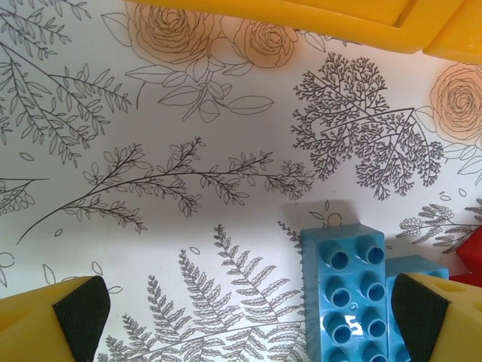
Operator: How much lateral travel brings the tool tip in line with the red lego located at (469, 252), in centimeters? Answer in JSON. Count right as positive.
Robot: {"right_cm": 11.3}
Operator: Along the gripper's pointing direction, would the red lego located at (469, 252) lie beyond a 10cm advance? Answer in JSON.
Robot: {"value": false}
